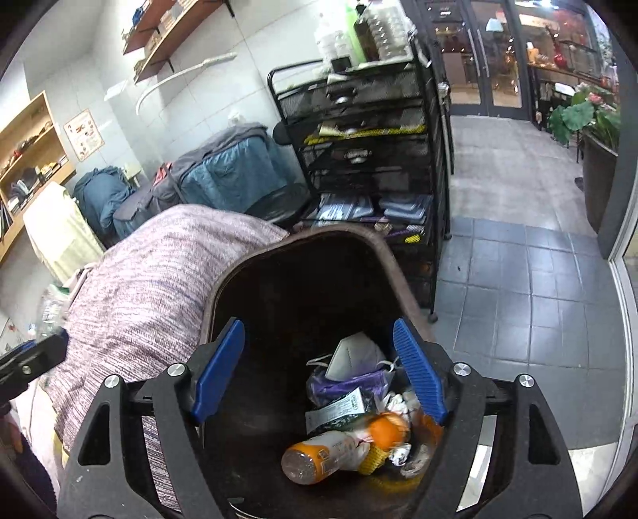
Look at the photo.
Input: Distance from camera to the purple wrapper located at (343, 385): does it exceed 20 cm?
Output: yes
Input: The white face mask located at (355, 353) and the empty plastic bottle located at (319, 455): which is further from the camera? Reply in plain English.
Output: Between the white face mask located at (355, 353) and the empty plastic bottle located at (319, 455), the object deeper in the scene is the white face mask.
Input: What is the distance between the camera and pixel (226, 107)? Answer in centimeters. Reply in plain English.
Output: Pixel (226, 107) is at a depth of 113.8 cm.
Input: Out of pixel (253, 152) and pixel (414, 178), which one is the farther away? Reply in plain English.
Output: Of the two, pixel (253, 152) and pixel (414, 178), the farther is pixel (253, 152).
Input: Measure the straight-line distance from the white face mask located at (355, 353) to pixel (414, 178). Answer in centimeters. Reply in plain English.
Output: The estimated distance from pixel (414, 178) to the white face mask located at (355, 353) is 39.4 cm.
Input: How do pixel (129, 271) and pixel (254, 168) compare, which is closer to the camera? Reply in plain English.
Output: In this photo, of pixel (129, 271) and pixel (254, 168), the one closer to the camera is pixel (129, 271).
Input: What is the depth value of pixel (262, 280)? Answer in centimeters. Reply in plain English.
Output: In this image, the depth of pixel (262, 280) is roughly 31.1 cm.
